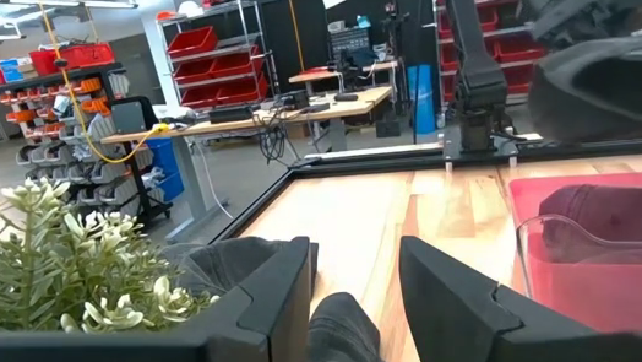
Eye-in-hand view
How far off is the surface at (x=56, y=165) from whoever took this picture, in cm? approx. 308 centimeters
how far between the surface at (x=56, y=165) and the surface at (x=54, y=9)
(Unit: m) approx. 2.53 meters
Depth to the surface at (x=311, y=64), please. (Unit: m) approx. 4.46 meters
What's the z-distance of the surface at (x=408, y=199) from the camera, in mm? approx. 640 millimeters
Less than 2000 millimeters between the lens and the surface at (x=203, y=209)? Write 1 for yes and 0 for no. 0
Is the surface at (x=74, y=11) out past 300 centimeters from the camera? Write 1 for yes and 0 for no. 1
